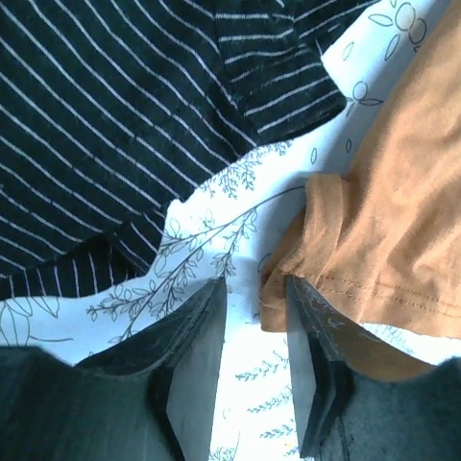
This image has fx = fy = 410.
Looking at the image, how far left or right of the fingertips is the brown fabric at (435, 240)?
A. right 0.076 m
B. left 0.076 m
A
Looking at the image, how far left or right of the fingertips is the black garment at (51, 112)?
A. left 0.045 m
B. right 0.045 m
A
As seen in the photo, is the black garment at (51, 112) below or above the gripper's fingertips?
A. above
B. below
A
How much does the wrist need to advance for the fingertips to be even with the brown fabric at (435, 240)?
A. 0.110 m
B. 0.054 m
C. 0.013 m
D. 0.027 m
D
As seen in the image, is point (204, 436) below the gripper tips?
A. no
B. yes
B
